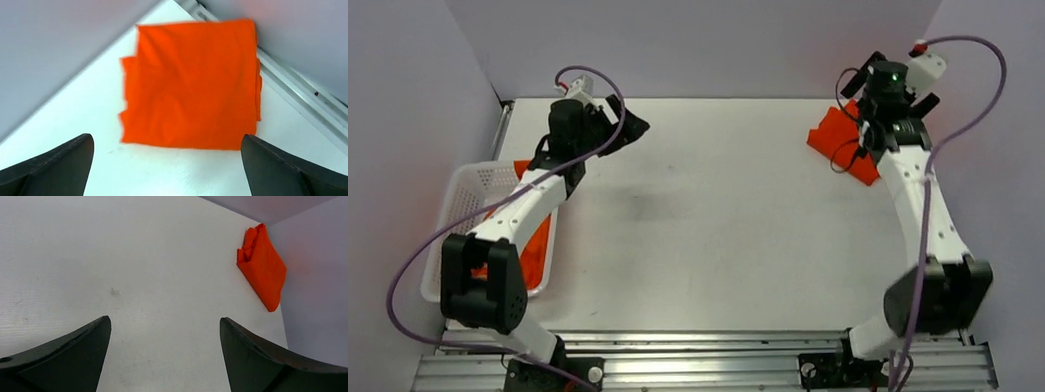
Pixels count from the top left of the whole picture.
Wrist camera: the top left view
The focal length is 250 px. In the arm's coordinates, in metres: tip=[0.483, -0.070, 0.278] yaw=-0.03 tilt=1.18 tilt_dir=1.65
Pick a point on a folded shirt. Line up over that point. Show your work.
Folded shirt: at (191, 84)
Going straight down, the gripper lands at: (207, 164)
Offset right in the picture ~ -0.020 m
Offset up in the picture ~ 0.128 m
Picture right, in the arm's axes = (cos(yaw), sin(yaw)) = (cos(-0.03), sin(-0.03)) = (1.000, -0.030)
Picture up, in the arm's axes = (-sin(yaw), cos(yaw)) = (0.030, 1.000)
Move = offset right * picture right + offset up * picture up = -0.020 * (1.000, -0.030) + 0.128 * (0.030, 1.000) = (-0.016, 0.129) m
Goal = tip + move = (0.483, -0.070) + (-0.016, 0.129) = (0.467, 0.059) m
Distance to move = sqrt((-0.016)**2 + 0.129**2) = 0.130 m
Already lined up (within 0.02 m)? 0.130 >= 0.02, so no
